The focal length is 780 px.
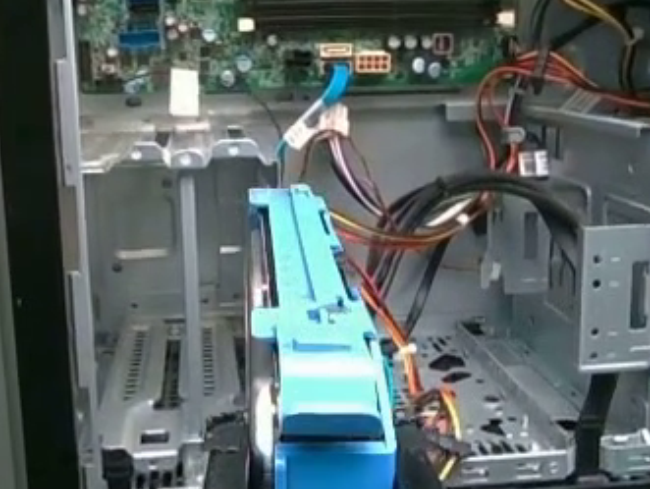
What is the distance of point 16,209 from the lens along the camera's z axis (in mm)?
261

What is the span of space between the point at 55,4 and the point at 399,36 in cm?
21.8

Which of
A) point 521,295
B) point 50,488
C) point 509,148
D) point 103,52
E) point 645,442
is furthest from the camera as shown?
point 521,295

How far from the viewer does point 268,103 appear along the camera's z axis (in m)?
0.428

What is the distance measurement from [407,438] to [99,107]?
316 millimetres

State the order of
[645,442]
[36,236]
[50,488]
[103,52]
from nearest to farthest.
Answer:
[36,236] → [50,488] → [645,442] → [103,52]

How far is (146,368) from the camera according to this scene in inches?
15.23

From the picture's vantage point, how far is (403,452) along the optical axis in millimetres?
143

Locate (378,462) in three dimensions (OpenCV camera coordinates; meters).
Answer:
(0.009, 0.037, 0.137)

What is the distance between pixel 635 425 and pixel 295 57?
237 mm

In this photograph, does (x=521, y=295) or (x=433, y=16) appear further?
(x=521, y=295)

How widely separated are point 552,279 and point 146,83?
0.787 ft

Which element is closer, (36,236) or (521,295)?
(36,236)

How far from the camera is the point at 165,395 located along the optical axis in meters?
0.357

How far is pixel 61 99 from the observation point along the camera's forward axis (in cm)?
26.1

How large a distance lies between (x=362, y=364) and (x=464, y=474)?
192mm

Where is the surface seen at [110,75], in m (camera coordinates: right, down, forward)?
(-0.114, -0.090, 0.400)

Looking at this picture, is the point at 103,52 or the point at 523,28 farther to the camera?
the point at 523,28

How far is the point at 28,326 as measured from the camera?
10.68 inches

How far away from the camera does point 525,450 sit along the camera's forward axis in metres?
0.346

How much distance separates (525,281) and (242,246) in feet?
0.515

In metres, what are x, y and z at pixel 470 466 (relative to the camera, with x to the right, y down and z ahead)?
(0.057, 0.087, 0.321)

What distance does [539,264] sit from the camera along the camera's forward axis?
424mm
